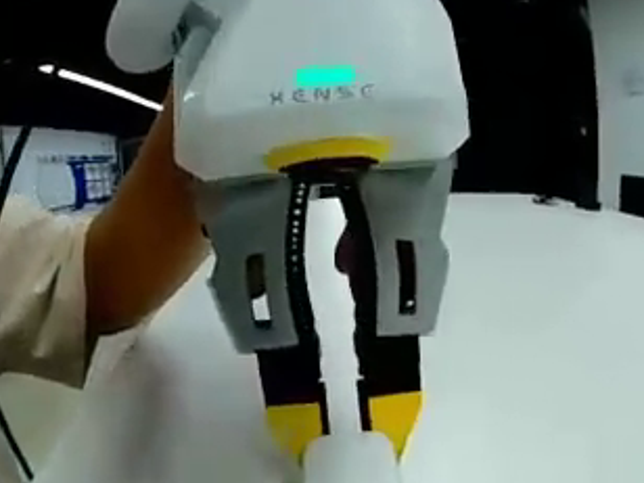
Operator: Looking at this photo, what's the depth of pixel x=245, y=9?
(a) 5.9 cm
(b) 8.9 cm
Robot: (b) 8.9 cm
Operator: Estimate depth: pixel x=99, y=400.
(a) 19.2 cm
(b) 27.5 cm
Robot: (b) 27.5 cm
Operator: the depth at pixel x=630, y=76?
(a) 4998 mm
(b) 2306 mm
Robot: (b) 2306 mm
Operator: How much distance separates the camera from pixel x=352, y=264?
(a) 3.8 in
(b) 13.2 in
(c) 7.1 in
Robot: (c) 7.1 in
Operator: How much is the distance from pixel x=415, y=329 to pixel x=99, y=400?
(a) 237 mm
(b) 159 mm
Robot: (a) 237 mm
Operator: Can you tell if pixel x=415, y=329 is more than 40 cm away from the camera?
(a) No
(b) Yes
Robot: (a) No
